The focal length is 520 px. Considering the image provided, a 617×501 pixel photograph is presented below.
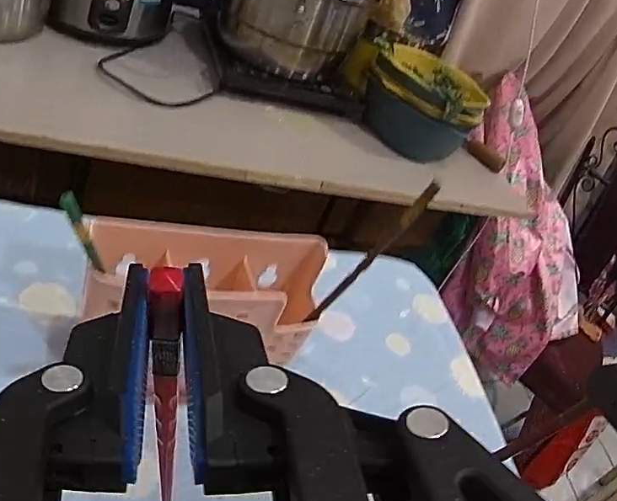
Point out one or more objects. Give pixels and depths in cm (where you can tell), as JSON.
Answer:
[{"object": "pink holder", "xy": [273, 269], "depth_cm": 43.5}, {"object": "red chopstick", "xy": [165, 446]}]

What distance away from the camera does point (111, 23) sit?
0.766 meters

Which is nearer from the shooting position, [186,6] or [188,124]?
[188,124]

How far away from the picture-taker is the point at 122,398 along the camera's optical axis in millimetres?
75

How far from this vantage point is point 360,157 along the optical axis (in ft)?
2.795

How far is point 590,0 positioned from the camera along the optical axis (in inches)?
43.93

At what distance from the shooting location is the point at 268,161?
0.725 metres

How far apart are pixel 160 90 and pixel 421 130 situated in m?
0.446

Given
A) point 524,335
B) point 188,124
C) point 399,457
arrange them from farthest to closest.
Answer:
point 524,335, point 188,124, point 399,457

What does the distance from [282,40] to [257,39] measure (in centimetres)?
4.4

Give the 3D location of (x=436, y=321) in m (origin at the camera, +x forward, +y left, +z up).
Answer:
(0.650, -0.166, -0.094)

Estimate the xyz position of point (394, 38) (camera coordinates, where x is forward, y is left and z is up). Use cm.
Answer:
(102.4, -19.9, 43.1)

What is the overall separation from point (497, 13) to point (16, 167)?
111.7 cm

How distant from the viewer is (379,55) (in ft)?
2.904

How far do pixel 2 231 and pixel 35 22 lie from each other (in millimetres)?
458

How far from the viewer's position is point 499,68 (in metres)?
1.229

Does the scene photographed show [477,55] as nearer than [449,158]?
No

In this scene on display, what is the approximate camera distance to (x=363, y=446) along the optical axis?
0.252 ft
